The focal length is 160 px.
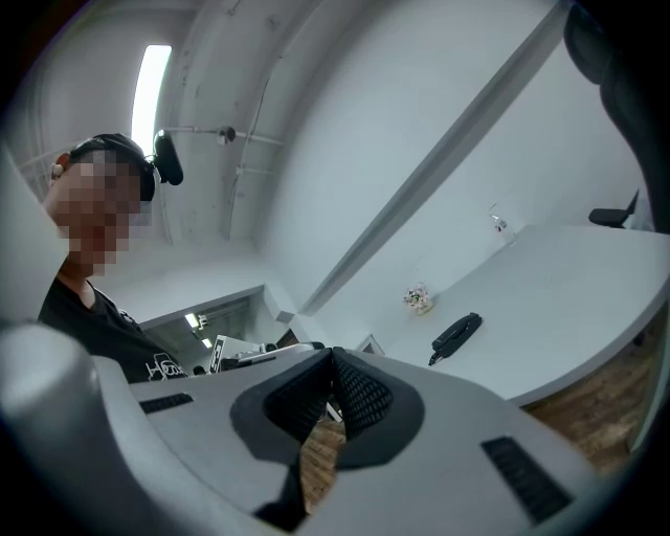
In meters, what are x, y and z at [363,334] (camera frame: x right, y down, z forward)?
(0.299, 0.709, 1.589)

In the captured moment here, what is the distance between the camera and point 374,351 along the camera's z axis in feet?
4.694

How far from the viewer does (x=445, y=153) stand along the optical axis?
2.591ft

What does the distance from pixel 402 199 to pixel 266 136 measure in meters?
1.626

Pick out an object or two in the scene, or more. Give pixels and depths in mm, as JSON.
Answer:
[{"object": "handset", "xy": [455, 335], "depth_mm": 393}]

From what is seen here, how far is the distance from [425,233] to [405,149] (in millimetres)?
590

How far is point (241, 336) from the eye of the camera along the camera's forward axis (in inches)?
208.48

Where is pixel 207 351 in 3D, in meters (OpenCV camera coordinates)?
(-4.298, 2.820, 4.111)

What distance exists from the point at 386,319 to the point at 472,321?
1030 mm

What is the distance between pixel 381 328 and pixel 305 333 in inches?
42.50

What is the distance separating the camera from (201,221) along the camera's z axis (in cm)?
192.1

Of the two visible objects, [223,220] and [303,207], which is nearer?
[303,207]

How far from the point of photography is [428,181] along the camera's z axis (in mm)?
922

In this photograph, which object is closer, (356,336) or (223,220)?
(356,336)

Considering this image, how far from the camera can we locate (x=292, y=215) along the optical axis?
1.714 m

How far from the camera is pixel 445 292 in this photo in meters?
0.951

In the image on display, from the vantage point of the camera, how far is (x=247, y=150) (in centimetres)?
139.8

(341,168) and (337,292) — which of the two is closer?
(341,168)
